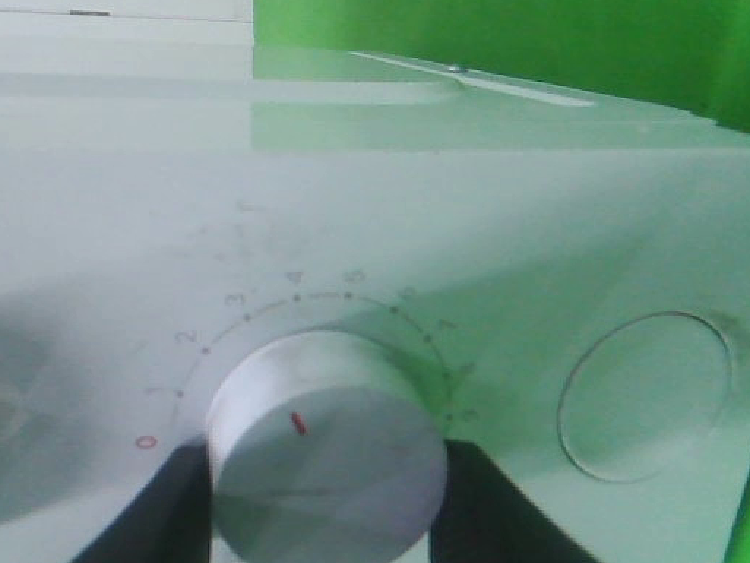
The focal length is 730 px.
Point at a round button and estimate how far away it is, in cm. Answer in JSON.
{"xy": [646, 397], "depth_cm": 13.6}
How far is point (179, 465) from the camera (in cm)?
10.8
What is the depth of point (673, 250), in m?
0.12
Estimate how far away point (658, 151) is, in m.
0.12
